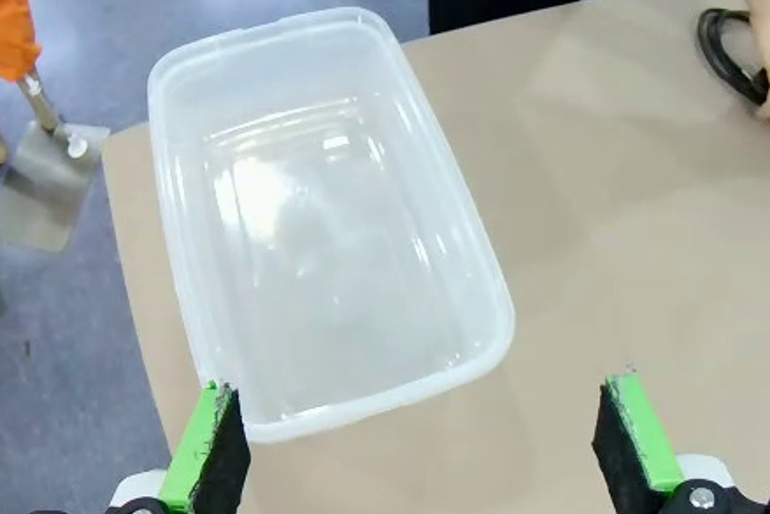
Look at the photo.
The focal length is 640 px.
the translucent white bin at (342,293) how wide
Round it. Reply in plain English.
The width across the translucent white bin at (342,293) works out to 0.21 m.
